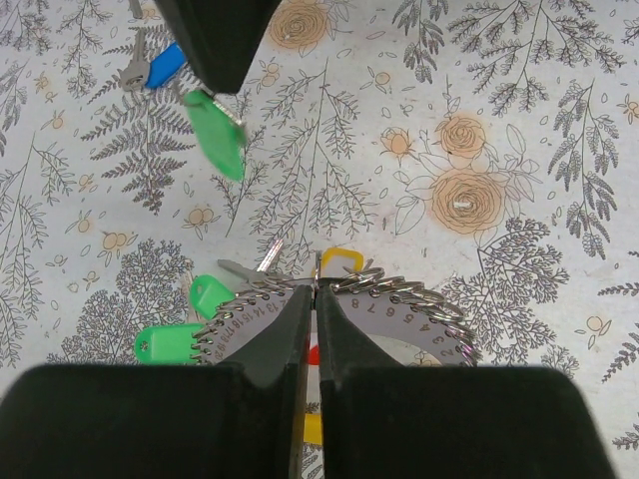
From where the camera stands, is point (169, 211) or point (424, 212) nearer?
point (424, 212)

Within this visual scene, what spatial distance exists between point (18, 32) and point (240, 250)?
0.898 feet

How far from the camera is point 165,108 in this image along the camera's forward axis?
0.888ft

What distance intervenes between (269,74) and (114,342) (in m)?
0.200

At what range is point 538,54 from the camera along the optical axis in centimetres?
24.0

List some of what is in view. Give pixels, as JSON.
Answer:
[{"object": "keyring", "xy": [399, 317]}]

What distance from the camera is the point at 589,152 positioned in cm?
22.0

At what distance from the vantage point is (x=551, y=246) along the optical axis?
210 mm

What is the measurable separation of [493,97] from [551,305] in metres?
0.129

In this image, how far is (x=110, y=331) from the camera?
0.768 ft

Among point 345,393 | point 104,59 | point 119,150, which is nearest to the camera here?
point 345,393

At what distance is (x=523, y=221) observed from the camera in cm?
21.6

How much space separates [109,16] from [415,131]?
25.8 centimetres

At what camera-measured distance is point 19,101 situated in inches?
11.52

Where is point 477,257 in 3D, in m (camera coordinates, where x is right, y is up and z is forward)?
(0.086, -0.007, 0.214)

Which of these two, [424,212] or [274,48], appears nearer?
[424,212]

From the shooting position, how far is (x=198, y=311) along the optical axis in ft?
0.733

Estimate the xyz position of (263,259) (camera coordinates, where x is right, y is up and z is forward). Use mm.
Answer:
(-35, -9, 232)
